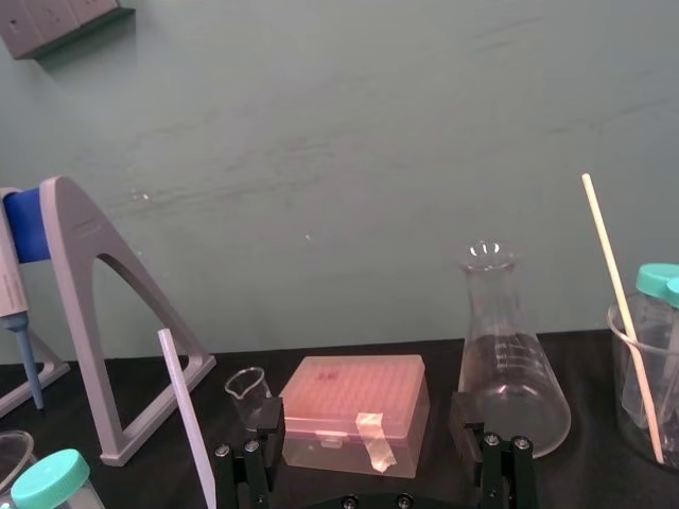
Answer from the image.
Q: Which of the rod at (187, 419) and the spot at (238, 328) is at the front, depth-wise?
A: the rod at (187, 419)
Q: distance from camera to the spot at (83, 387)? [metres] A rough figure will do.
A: 0.58 m
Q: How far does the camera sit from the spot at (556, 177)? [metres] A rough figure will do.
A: 0.60 m
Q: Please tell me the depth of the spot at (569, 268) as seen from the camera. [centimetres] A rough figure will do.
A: 65 cm
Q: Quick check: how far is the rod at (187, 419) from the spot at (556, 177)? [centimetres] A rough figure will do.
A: 57 cm
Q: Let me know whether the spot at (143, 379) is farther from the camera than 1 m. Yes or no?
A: no
